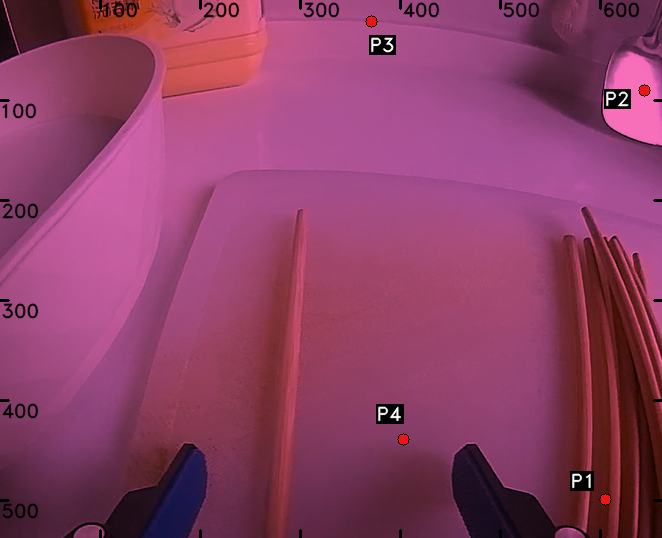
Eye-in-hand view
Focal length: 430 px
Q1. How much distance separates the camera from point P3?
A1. 0.334 metres

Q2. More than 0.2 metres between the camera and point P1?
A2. No

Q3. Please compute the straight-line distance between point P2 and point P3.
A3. 0.243 metres

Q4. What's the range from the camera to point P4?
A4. 0.122 metres

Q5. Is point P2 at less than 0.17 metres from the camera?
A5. No

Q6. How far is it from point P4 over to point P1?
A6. 0.073 metres

